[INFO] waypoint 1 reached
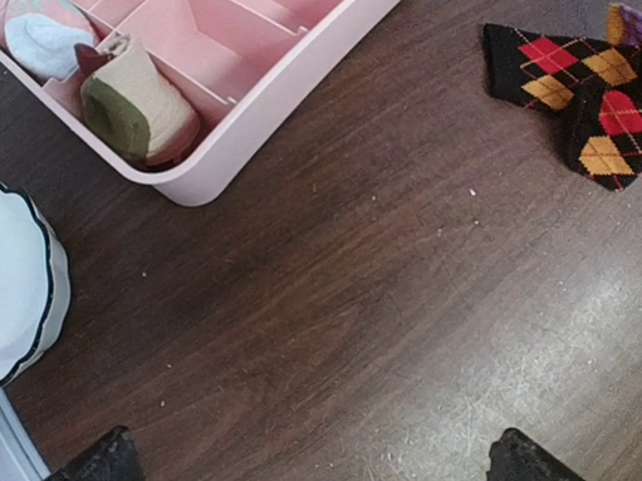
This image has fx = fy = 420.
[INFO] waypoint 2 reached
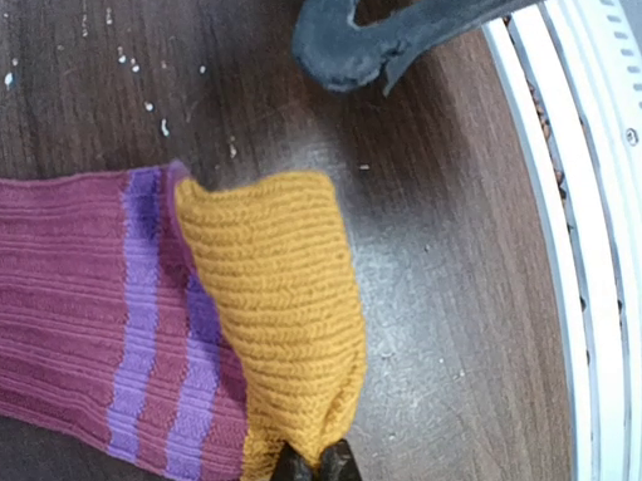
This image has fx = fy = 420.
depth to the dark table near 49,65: 0.11 m
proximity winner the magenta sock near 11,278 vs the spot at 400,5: The magenta sock near 11,278
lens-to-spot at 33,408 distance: 0.10 m
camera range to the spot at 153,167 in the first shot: 0.25 m
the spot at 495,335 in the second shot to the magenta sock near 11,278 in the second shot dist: 0.17 m
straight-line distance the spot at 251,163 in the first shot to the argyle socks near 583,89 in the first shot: 0.27 m
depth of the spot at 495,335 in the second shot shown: 0.15 m
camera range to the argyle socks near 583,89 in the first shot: 0.28 m
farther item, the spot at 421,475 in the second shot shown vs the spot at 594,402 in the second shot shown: The spot at 594,402 in the second shot shown
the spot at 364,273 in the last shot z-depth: 0.14 m
